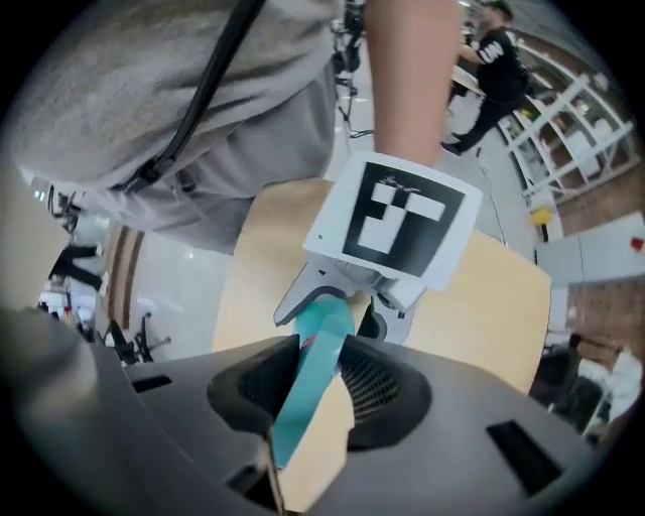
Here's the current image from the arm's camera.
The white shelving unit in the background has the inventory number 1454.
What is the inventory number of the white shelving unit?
It is 1454.
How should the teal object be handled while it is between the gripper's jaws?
Grip it gently but firmly, and keep it steady so it doesn't slip or twist.
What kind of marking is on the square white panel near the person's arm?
It has a black and white blocky marker pattern, like a fiducial tag.
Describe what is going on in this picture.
A fisheye view shows gripper jaws around a teal object over a light wooden surface, with a person in grey standing close by and another in dark clothes beside white shelving in the background.
How far is the point seen at (x=399, y=224) from where the picture was taken? Round it.
8 centimeters
